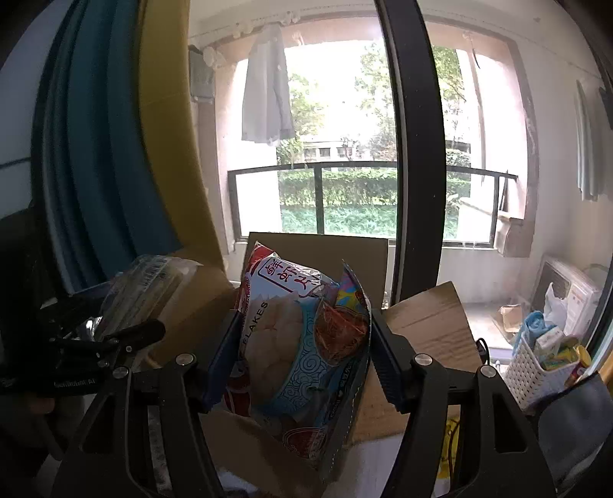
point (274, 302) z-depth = 10.1 centimeters
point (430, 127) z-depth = 27.4 centimeters
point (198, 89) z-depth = 110.2 centimeters
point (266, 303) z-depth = 10.2 centimeters
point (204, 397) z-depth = 6.1 centimeters
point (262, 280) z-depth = 10.9 centimeters
